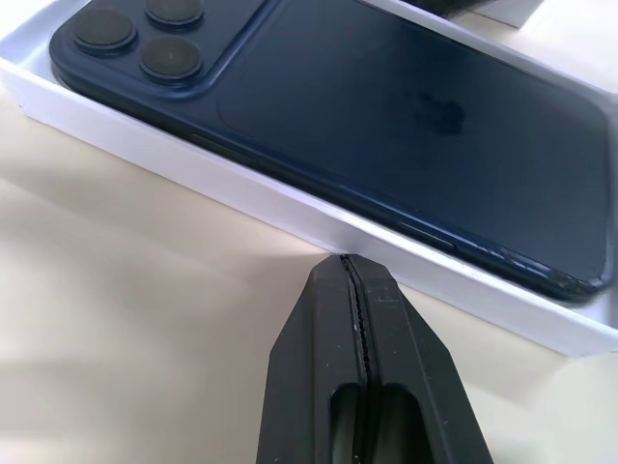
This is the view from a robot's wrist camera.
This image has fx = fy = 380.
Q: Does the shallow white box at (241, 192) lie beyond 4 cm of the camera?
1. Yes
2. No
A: 1
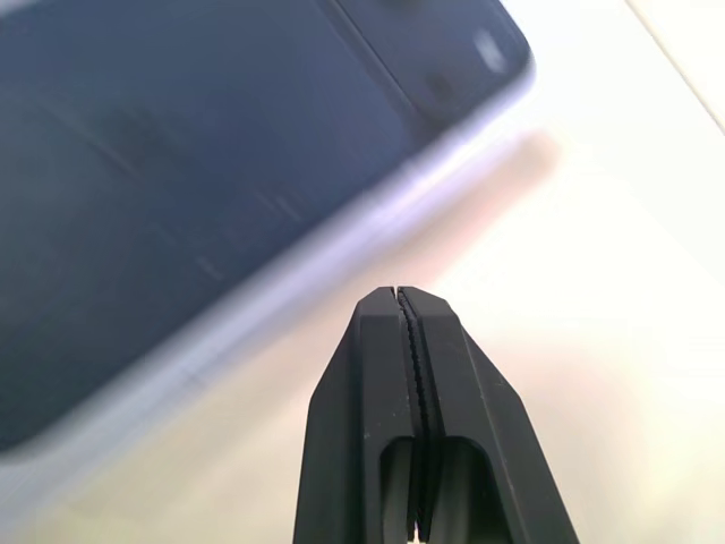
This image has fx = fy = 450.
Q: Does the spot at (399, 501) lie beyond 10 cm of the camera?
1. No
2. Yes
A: 1
